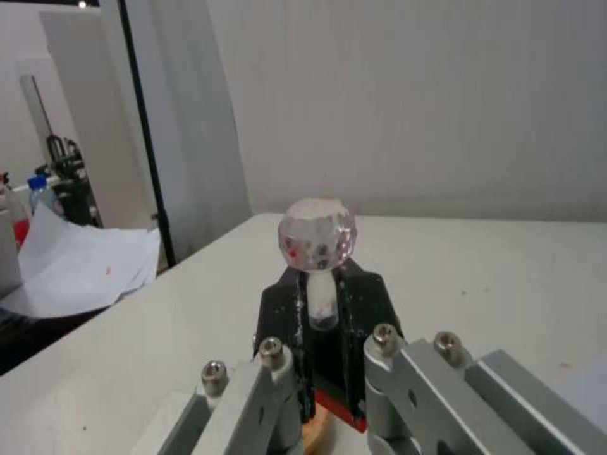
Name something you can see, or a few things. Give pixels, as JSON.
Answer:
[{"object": "clear round knob", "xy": [318, 234]}]

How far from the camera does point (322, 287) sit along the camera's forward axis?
0.370 feet
